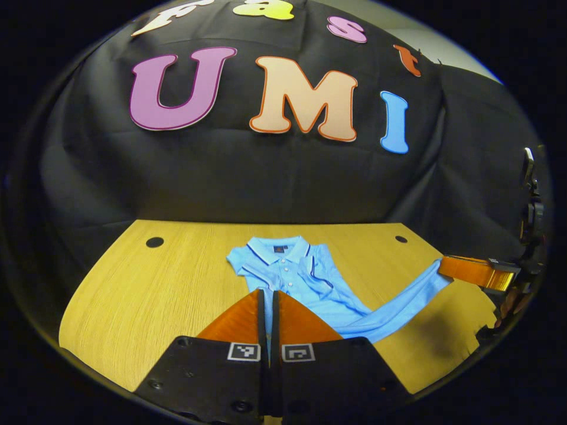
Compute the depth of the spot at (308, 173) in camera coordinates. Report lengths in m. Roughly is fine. About 0.56 m.
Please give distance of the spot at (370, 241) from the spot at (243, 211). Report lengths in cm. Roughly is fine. About 43 cm.
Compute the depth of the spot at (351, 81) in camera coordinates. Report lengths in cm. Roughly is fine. About 44 cm.
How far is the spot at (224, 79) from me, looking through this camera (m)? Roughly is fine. About 0.36 m.
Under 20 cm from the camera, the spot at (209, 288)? No.
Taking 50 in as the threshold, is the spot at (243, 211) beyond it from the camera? No.
